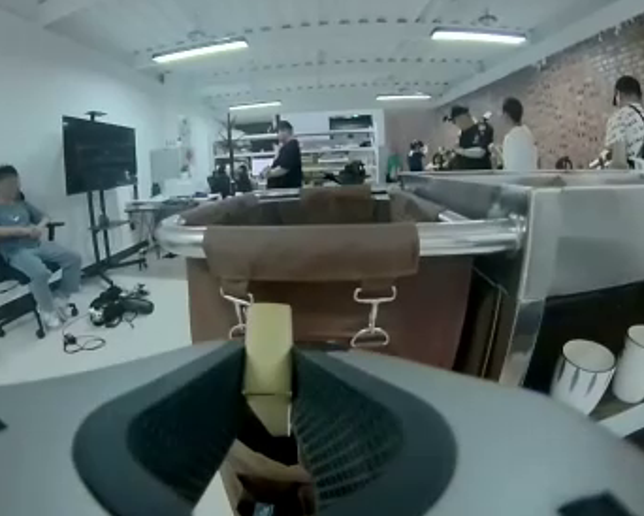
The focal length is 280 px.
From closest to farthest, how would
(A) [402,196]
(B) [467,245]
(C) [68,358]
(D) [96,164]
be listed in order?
1. (B) [467,245]
2. (A) [402,196]
3. (C) [68,358]
4. (D) [96,164]

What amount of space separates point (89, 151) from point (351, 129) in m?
3.828

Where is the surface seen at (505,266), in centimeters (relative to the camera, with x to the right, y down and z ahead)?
(15.1, 1.2, 22.2)

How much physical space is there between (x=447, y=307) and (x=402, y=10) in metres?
3.907

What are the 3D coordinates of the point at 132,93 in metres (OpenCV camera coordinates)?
(-2.827, -2.427, 3.166)

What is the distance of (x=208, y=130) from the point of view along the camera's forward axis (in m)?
4.371

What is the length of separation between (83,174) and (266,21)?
2934 mm

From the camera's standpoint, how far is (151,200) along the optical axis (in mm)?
3569

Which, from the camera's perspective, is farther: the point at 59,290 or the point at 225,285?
the point at 59,290

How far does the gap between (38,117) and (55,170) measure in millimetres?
610

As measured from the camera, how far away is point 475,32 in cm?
275.7

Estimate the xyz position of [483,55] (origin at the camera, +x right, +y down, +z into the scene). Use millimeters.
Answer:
(2764, -3071, 3635)

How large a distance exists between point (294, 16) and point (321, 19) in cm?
35.6

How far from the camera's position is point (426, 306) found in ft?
0.821

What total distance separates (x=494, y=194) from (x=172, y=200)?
13.437 ft

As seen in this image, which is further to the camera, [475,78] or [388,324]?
[475,78]

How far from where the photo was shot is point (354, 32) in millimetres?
3109

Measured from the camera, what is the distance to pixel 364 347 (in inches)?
10.01

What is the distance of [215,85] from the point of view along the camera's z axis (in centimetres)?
407.9

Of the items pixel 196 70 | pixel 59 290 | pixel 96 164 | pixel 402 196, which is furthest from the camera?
pixel 196 70

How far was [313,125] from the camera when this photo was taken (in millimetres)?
4384

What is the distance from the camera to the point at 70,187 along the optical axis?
2.207 meters

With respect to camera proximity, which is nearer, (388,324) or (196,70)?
(388,324)
